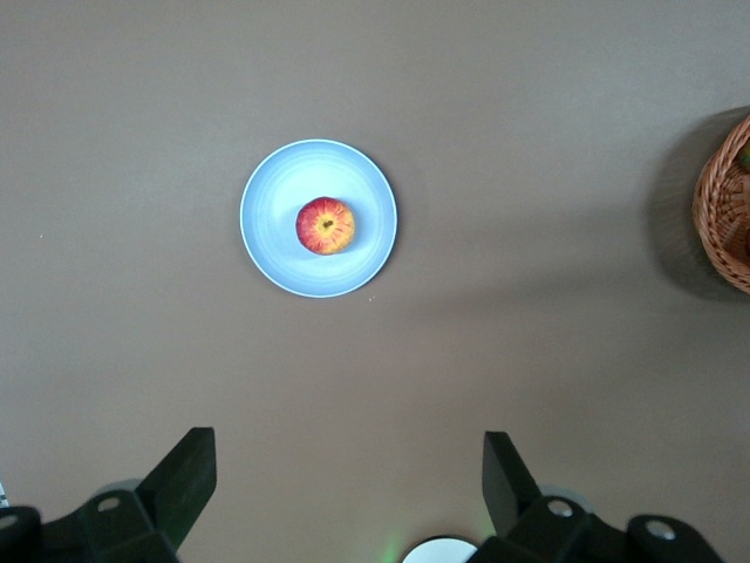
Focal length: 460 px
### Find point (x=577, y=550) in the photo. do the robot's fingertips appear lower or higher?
Higher.

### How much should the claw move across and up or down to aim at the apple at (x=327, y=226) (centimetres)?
Left: 5.1cm, up: 9.9cm.

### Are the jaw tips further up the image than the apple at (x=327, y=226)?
No.

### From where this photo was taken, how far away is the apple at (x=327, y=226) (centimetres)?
53.6cm.

